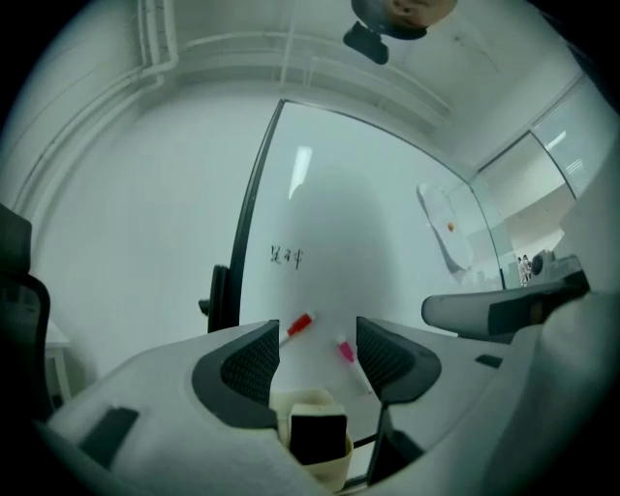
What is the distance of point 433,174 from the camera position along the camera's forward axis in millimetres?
461

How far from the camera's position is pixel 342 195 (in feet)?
0.92

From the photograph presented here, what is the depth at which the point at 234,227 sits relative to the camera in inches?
8.37

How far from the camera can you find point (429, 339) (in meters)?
0.05

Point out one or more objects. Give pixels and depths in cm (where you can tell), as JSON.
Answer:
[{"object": "eraser", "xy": [319, 439]}, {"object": "pink marker", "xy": [346, 352], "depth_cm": 18.3}, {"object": "red marker", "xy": [298, 325], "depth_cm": 18.1}, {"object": "box", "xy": [334, 470]}]

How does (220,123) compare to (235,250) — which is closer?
(235,250)

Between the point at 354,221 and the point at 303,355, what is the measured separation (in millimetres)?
236

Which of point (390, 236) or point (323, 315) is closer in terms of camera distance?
point (323, 315)

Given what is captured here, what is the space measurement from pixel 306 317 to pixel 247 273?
0.10 meters

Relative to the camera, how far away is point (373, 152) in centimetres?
37.3

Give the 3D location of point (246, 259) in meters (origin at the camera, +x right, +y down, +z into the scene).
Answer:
(-0.096, 0.016, 0.198)

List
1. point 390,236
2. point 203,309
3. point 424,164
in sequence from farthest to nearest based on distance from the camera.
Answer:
point 424,164 > point 390,236 > point 203,309

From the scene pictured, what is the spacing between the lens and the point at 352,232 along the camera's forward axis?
257 mm

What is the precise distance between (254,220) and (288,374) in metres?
0.23

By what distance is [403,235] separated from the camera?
292 millimetres

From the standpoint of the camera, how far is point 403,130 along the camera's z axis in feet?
4.55

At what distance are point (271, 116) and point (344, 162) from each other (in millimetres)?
256

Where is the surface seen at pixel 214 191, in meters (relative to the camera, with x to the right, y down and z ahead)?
(-0.178, -0.102, 0.224)
